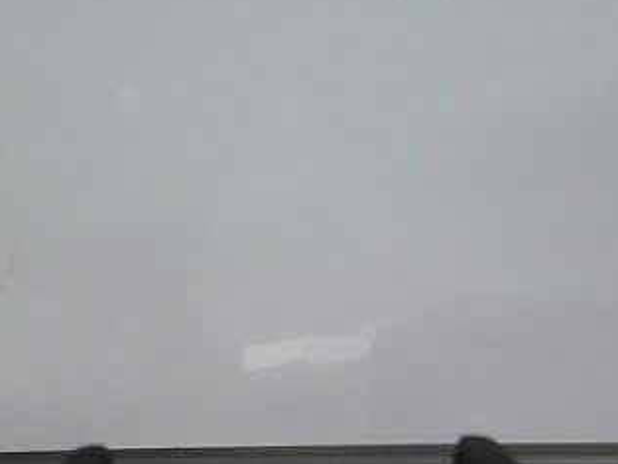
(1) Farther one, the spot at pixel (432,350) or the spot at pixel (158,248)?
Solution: The spot at pixel (158,248)
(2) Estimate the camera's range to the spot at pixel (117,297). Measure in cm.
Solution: 30.9 cm
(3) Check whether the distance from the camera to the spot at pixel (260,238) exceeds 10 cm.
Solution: Yes
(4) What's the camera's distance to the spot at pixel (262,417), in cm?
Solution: 28.3 cm
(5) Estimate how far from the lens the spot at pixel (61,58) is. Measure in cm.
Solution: 31.6 cm
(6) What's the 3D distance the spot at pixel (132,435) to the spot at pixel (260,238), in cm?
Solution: 8.3 cm
